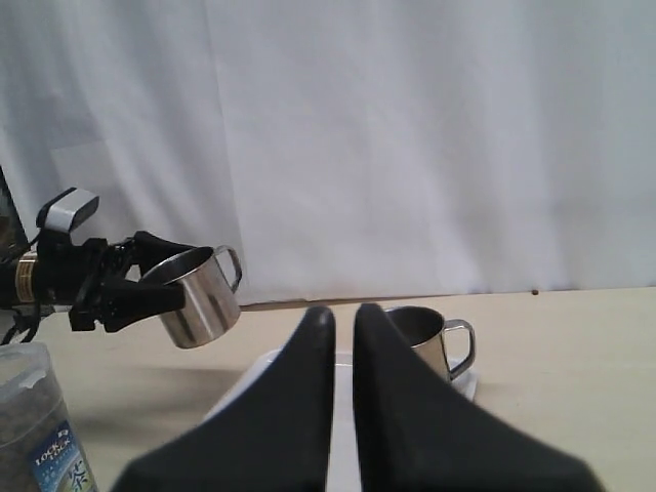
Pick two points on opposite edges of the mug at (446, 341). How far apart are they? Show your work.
Actual size ~ 7.8 cm
Edges: (411, 306), (469, 365)
Size in pixels = sqrt((469 - 411)**2 + (365 - 306)**2) = 83 px
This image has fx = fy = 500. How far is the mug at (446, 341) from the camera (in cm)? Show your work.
Distance from the camera = focal length * actual size / size in pixels = 500 * 7.8 / 83 = 47.0 cm
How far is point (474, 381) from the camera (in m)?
0.497
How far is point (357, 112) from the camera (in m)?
0.644
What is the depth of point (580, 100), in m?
0.573
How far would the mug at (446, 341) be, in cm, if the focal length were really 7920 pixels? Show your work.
Distance from the camera = focal length * actual size / size in pixels = 7920 * 7.8 / 83 = 744.3 cm
